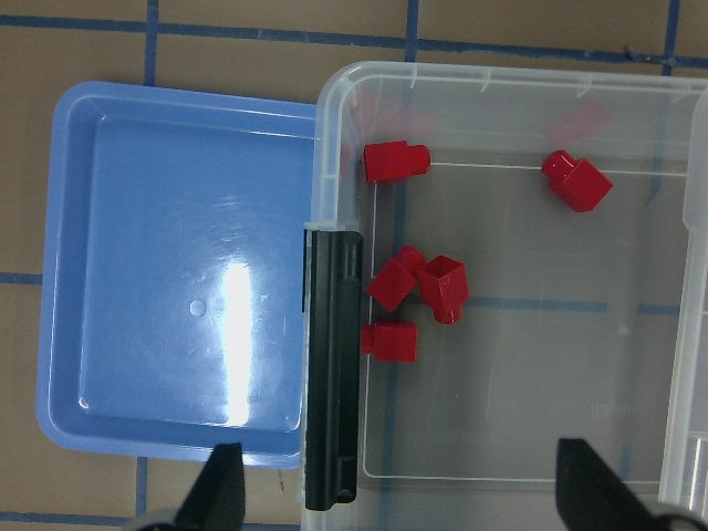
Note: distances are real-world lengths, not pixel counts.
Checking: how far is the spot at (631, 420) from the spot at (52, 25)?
65.9 centimetres
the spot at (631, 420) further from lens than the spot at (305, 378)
yes
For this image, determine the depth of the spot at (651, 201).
48.1 centimetres
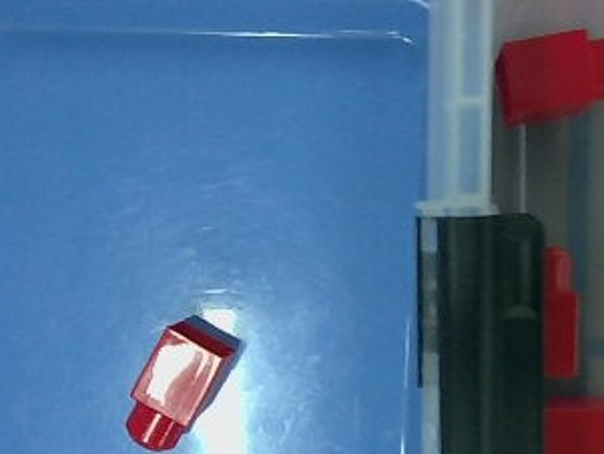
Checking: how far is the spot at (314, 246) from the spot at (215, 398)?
8.9 centimetres
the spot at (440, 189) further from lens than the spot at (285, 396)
no
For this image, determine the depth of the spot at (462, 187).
27.3 centimetres
